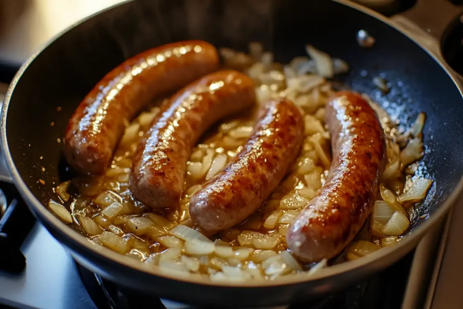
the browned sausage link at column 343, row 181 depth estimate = 15.0 in
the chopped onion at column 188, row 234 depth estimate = 15.4 in
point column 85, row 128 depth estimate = 16.6 in
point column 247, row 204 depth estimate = 15.2 in
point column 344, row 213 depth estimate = 14.4 in
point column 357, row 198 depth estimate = 14.8 in
